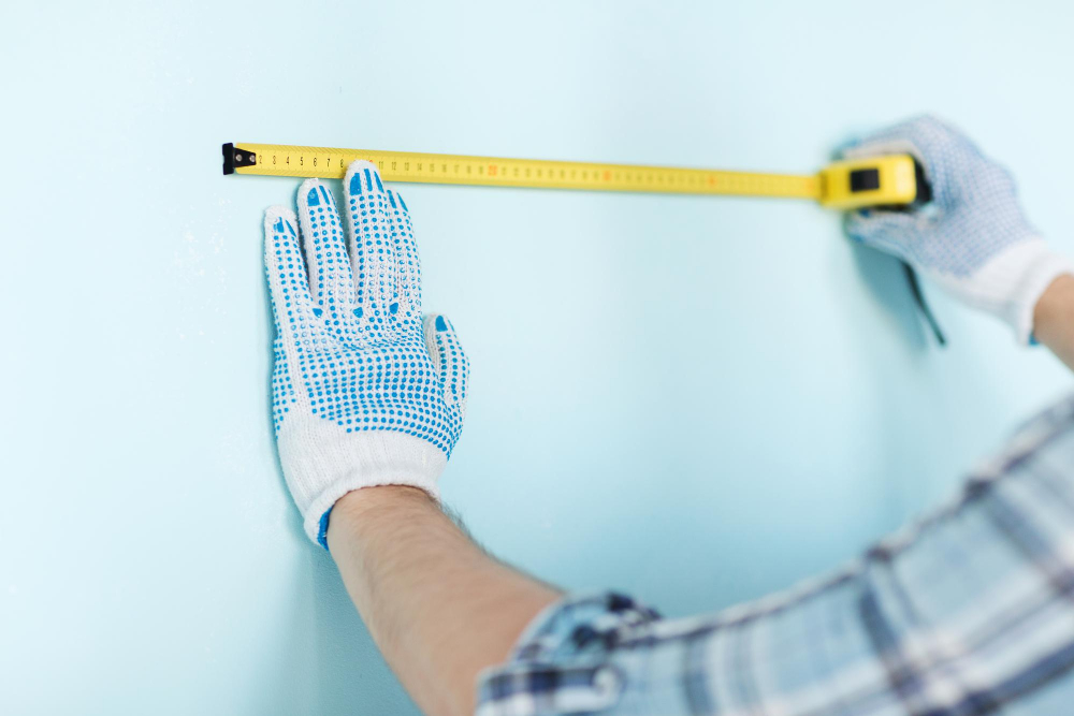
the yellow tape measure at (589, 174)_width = 0.02 m.
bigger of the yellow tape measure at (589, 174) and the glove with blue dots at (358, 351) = The yellow tape measure.
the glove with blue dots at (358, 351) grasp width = 0.12 m.
